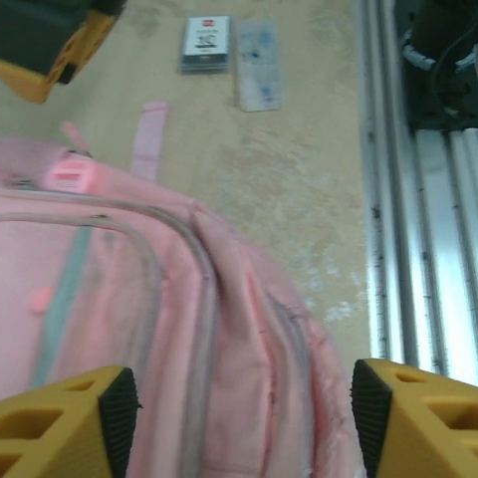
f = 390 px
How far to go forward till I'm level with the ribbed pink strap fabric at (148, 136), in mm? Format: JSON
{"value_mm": 310}

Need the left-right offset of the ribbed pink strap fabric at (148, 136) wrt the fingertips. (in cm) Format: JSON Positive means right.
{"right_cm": -8.9}

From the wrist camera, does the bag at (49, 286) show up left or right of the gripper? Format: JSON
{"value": "left"}

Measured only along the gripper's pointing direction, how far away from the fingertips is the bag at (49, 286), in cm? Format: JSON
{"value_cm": 11.0}

